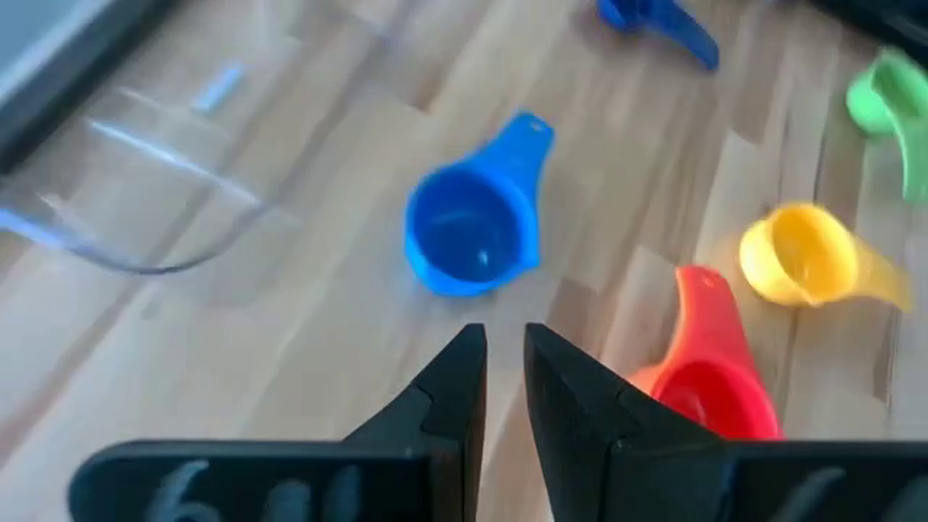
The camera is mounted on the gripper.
If air were blown at the red cup @ [703, 383] from the photo's middle outward, which way would the red cup @ [703, 383] be pushed, left or right? Answer in JSON.
Answer: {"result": "right"}
Of the right or left border of the picture, which does the yellow cup @ [809, 266] sit nearer to? Answer in JSON.
Answer: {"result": "right"}
Would cropping away the left half of the photo leave the red cup @ [703, 383] in it? Answer in JSON.
Answer: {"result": "yes"}
Which side of the yellow cup @ [809, 266] do I put my fingers on to slide it farther from the gripper, right or left, in the camera view? Answer in JSON.
Answer: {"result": "left"}
